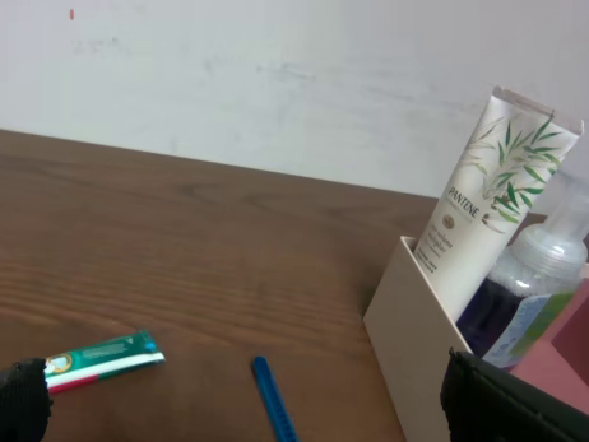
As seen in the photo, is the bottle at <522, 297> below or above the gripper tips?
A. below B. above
B. above
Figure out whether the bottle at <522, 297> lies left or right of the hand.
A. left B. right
B. right
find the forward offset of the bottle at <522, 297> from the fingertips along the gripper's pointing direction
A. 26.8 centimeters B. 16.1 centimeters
B. 16.1 centimeters
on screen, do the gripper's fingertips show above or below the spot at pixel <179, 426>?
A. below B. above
B. above
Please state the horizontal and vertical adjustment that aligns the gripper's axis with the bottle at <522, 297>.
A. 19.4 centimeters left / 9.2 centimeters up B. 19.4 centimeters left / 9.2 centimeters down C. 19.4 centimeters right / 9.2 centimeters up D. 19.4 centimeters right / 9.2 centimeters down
D. 19.4 centimeters right / 9.2 centimeters down
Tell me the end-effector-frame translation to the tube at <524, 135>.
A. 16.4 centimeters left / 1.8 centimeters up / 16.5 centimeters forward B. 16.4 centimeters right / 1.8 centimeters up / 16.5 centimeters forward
B. 16.4 centimeters right / 1.8 centimeters up / 16.5 centimeters forward
